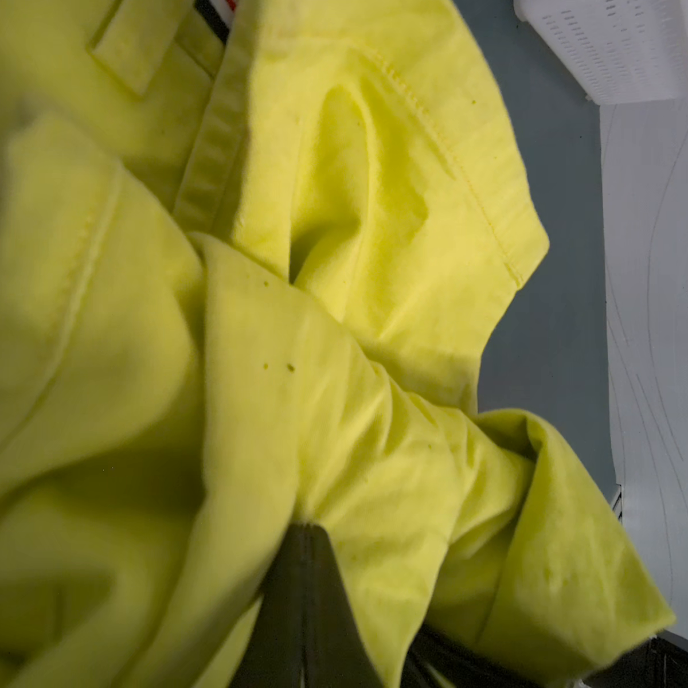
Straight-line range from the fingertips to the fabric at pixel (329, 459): 2.2 cm.
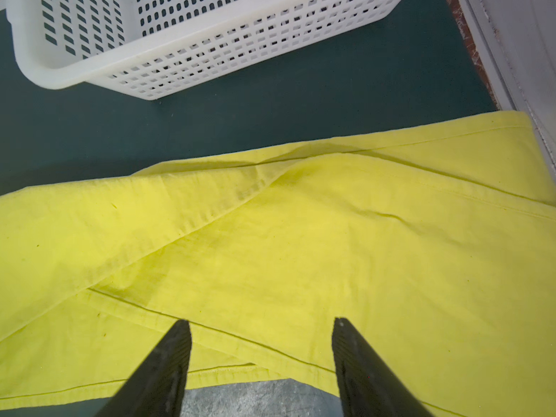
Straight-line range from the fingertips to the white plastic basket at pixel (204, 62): 21.9 cm.
